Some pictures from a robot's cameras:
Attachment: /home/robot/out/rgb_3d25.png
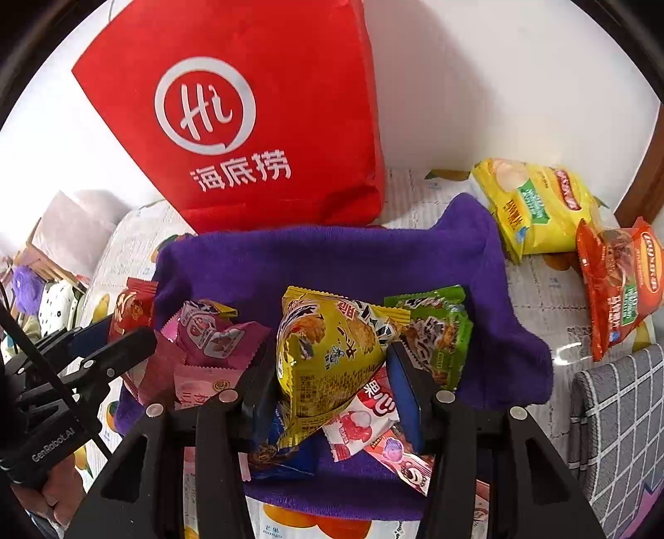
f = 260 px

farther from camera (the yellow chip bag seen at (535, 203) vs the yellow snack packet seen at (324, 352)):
The yellow chip bag
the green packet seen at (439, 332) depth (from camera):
13.9 cm
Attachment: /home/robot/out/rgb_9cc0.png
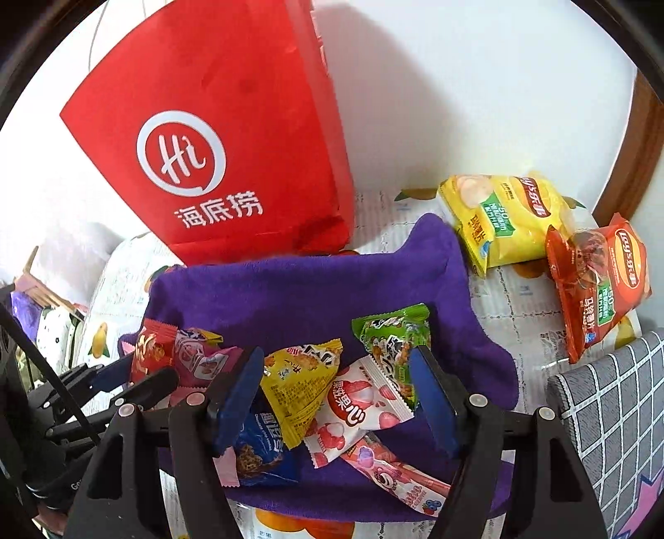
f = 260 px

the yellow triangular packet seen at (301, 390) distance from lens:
15.6 cm
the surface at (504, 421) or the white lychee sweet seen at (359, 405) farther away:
The white lychee sweet seen at (359, 405)
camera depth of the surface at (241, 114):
13.0 cm
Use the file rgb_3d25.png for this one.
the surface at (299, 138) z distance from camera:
15.5 cm
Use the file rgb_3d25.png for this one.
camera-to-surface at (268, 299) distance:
22.3 cm
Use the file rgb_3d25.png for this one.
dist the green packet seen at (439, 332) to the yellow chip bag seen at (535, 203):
15.7 cm
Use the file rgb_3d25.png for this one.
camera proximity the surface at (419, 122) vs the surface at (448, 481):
The surface at (448, 481)
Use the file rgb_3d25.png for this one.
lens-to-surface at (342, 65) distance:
10.6 cm
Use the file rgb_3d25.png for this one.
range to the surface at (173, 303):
22.3 cm
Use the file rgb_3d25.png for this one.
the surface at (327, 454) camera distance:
15.4 cm
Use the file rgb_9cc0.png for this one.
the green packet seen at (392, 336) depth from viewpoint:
16.6 cm
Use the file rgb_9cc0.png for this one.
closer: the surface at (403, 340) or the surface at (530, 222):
The surface at (403, 340)
